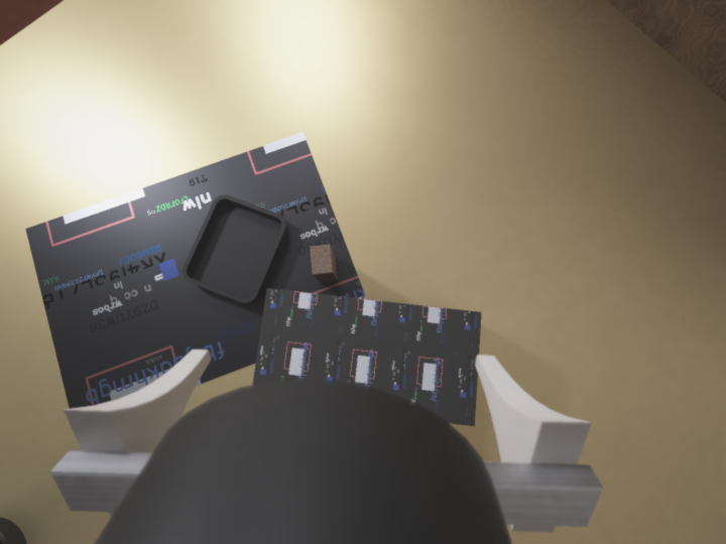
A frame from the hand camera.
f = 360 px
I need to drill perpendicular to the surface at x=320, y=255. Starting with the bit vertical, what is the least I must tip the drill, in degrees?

0 deg

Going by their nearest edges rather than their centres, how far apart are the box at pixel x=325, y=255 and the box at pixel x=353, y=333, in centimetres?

2 cm

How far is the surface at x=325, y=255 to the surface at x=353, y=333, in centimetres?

9 cm

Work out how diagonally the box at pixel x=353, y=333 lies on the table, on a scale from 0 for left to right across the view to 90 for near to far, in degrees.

6 deg

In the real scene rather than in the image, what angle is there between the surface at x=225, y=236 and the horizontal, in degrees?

0 deg

